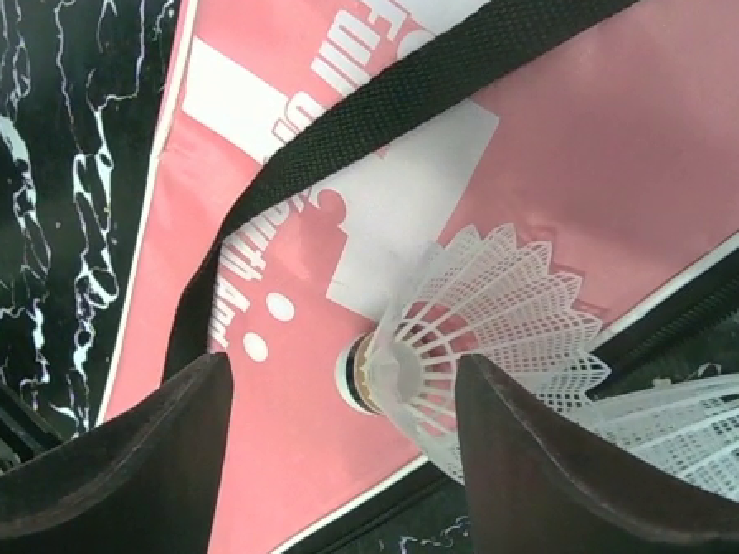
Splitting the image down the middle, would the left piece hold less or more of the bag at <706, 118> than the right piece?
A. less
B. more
A
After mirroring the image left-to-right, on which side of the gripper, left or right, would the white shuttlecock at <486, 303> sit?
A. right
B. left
B
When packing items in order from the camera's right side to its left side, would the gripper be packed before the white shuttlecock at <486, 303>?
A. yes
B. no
B
